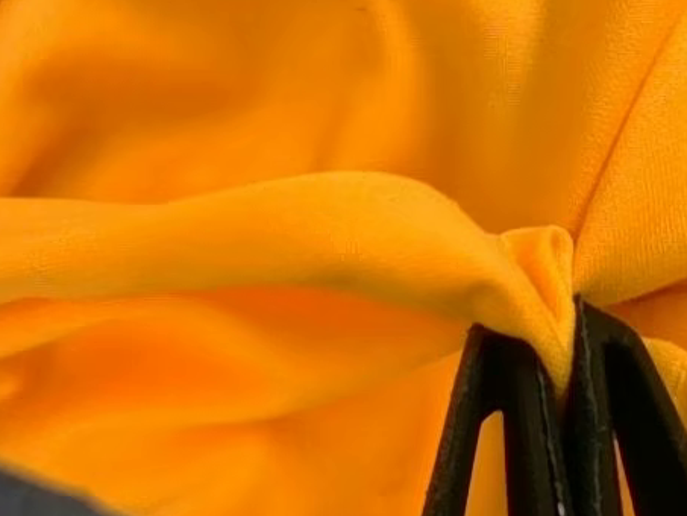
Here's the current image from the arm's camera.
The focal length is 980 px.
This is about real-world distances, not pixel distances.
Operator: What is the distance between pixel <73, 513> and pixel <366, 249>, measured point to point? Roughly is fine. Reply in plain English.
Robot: It's about 8 cm.
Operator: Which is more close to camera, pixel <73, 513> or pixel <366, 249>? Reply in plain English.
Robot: It looks like pixel <366, 249> is nearer.
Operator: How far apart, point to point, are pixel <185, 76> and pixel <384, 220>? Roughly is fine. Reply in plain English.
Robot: Looks like 4 cm.
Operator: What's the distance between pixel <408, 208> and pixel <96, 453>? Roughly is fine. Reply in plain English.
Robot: Close to 7 cm.
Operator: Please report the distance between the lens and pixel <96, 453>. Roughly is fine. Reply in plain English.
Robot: It's roughly 16 cm from the lens.
